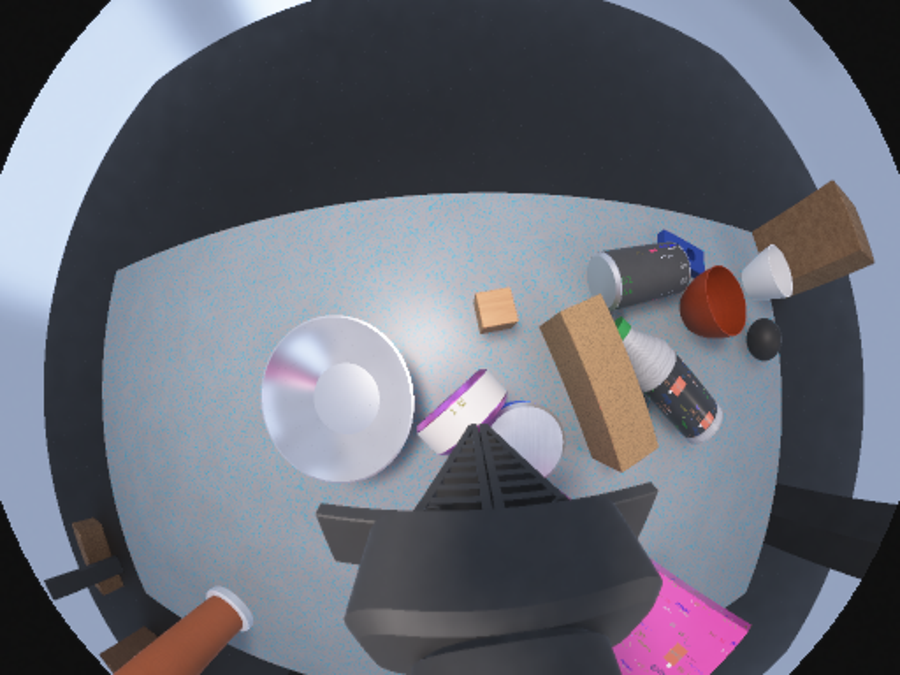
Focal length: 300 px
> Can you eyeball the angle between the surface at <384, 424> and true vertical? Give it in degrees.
approximately 46 degrees
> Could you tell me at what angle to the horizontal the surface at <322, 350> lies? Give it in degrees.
approximately 45 degrees
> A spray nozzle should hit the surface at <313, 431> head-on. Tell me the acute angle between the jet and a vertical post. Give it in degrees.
approximately 44 degrees
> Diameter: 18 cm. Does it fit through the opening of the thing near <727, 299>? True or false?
false
